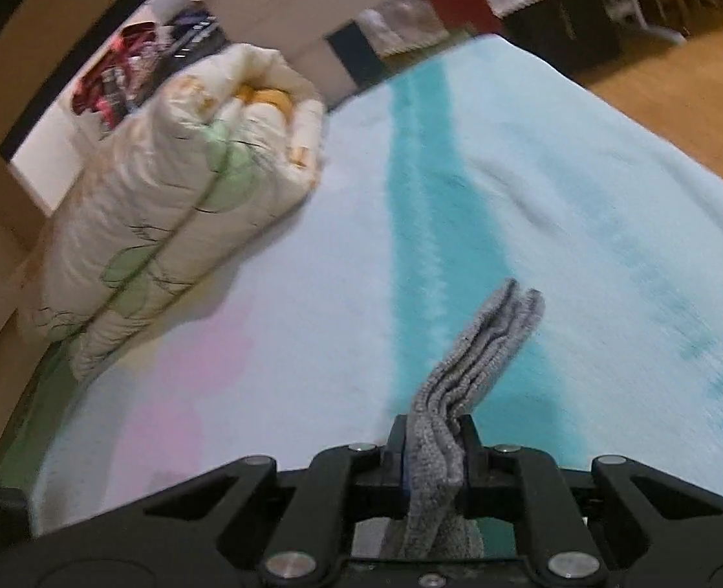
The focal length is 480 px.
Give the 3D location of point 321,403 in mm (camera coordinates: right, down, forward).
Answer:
(-33, 86, 377)

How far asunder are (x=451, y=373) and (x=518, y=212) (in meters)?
0.29

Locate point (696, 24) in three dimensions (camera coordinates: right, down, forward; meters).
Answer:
(1.078, -0.937, 1.151)

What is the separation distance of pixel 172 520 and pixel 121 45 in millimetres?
1909

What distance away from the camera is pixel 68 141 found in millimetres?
1669

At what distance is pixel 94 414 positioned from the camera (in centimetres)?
70.1

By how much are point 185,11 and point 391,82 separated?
938mm

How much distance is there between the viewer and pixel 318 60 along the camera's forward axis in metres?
0.94

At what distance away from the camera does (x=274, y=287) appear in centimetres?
58.1

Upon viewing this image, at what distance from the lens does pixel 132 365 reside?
2.375ft

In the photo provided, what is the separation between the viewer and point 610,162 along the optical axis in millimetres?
368

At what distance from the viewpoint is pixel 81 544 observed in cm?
5.6

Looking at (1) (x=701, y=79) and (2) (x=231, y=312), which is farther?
(1) (x=701, y=79)

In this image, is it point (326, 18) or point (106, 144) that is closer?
point (106, 144)

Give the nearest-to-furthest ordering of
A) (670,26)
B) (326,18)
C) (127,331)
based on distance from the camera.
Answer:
1. (127,331)
2. (326,18)
3. (670,26)

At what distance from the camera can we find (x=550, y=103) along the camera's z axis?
1.691 ft

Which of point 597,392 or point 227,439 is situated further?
point 227,439

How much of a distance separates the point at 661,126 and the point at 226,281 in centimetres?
98.8

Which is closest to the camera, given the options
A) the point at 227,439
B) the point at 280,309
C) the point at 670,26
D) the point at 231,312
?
the point at 227,439

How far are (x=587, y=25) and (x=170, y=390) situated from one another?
1478 millimetres

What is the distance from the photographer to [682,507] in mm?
63

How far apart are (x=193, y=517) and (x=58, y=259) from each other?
0.79 meters

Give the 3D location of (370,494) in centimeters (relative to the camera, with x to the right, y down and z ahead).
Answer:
(0.1, 4.0, 9.1)
